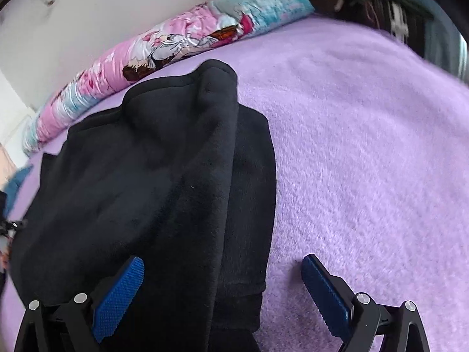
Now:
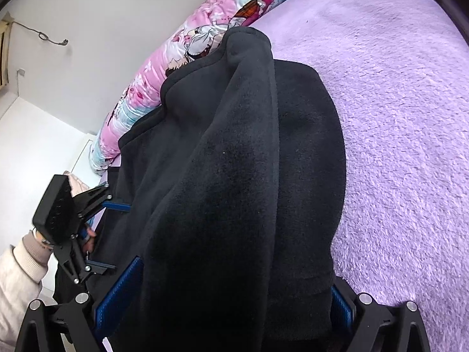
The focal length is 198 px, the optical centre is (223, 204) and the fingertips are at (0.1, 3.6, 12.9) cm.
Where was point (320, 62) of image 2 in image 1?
[273, 110]
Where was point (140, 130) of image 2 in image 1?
[90, 124]
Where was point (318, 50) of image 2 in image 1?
[274, 98]
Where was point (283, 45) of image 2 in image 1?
[245, 82]
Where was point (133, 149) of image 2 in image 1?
[79, 141]
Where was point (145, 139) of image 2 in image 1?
[93, 134]
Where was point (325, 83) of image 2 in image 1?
[272, 131]
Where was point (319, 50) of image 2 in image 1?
[275, 98]
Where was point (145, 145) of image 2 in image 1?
[90, 140]
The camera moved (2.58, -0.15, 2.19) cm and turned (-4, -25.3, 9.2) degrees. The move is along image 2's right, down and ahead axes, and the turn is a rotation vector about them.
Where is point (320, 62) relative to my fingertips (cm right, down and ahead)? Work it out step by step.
Match in image 1: (273, 110)
Lens distortion: too large to triangulate
Estimated depth ≈ 12.4 cm
Right of the camera ≈ 8.6 cm
Down from the camera ≈ -12.5 cm
From the fingertips = (right, down, depth) - fingertips = (8.6, -12.5, 12.4) - (0.1, 3.6, 12.9) = (8.5, -16.1, -0.5) cm
Is that point where the fingertips would close? no
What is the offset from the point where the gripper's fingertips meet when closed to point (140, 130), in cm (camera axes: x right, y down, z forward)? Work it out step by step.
Match in image 1: (90, 124)
Lens distortion: too large to triangulate
Estimated depth ≈ 27.0 cm
Right of the camera ≈ -12.7 cm
Down from the camera ≈ -11.3 cm
From the fingertips = (right, down, depth) - fingertips = (-12.7, -11.3, 27.0) - (0.1, 3.6, 12.9) = (-12.8, -14.9, 14.1) cm
Is that point where the fingertips would close? no
